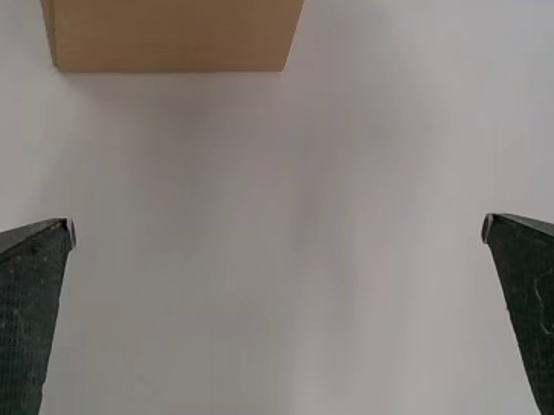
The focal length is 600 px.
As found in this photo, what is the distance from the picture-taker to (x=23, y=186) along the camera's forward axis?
0.610ft

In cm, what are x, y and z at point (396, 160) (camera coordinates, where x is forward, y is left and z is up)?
(23.0, -4.5, 1.8)

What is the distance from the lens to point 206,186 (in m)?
0.202

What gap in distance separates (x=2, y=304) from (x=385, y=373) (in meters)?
0.123

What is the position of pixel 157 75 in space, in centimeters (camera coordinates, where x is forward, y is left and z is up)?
(23.2, 4.6, 5.2)

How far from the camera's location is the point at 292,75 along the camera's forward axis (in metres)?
0.250

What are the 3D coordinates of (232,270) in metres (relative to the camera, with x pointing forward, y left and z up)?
(0.184, 0.014, -0.019)

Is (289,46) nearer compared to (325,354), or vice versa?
(325,354)

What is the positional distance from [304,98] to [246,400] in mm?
128

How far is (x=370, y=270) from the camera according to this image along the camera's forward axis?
19.5 centimetres

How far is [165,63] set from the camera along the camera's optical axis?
228 mm

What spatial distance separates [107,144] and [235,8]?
0.067 metres

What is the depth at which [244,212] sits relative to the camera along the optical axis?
19.9 cm

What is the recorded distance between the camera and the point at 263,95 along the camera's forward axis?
0.782 feet

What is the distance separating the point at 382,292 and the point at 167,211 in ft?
0.238

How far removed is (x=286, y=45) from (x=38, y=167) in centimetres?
10.6

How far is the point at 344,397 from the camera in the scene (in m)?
0.166

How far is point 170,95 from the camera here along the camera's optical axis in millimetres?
226
